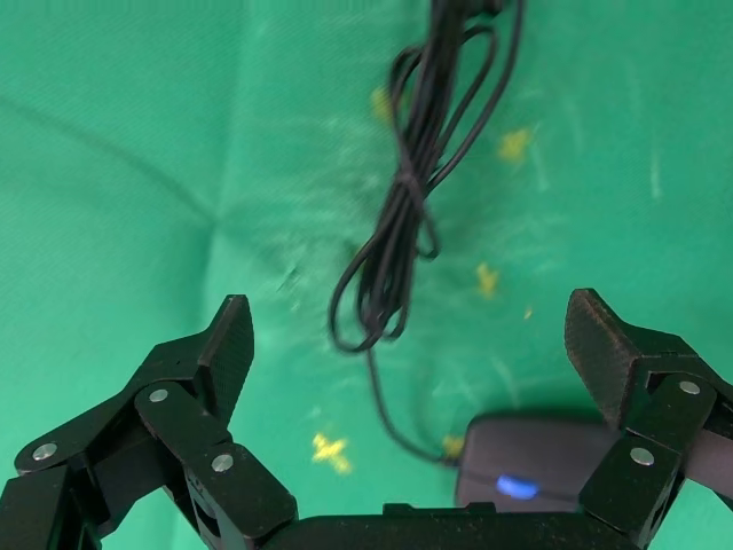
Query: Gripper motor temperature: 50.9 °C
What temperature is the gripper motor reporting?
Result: 50.9 °C
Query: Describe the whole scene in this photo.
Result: A black two-fingered gripper is open above a green surface with creases, scuffs and several yellow marks. Between and beyond its fingers lies a bundled black cable, which runs down to a dark, rounded box-shaped device with a blue spot on it.
Query: Is the camera closer to point (426, 163) than to point (60, 497)? Return a boolean.
Result: False
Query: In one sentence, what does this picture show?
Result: It shows an open black gripper over a green surface where a dark device with a bundled black cable is lying.
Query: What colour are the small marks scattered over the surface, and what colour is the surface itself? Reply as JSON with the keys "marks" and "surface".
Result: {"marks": "yellow", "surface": "green"}
Query: Out of the point near (530, 465) and point (8, 268), which one is the farther away?
Result: The point near (530, 465).
Query: What depth does the camera see point (611, 387) at?
Result: About 12.0 cm.
